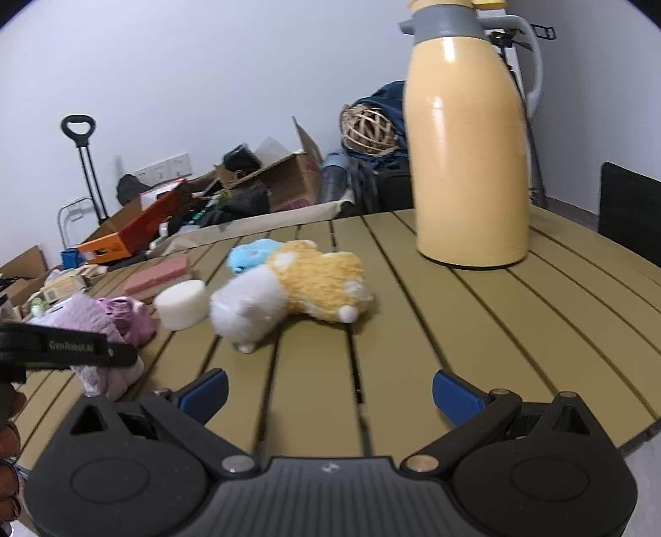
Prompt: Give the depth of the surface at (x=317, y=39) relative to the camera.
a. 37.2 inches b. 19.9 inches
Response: a. 37.2 inches

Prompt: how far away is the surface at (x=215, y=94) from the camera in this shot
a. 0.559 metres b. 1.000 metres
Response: b. 1.000 metres

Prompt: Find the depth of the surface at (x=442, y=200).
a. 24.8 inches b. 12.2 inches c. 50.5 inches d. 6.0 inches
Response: b. 12.2 inches

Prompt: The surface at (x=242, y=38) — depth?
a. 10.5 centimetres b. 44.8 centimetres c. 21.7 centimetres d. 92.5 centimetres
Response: d. 92.5 centimetres

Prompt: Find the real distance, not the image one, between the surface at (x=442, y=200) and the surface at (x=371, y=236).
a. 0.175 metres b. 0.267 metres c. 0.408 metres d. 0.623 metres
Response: a. 0.175 metres

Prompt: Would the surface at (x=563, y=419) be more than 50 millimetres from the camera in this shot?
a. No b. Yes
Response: b. Yes

